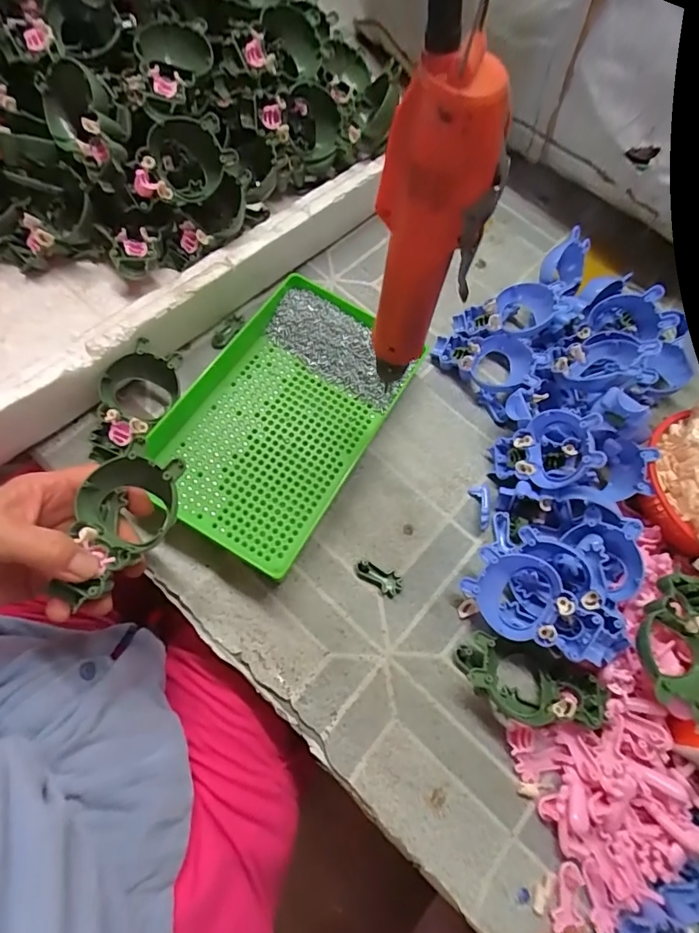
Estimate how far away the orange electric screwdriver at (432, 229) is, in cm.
23.7
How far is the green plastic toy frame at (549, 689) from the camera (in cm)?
32.9
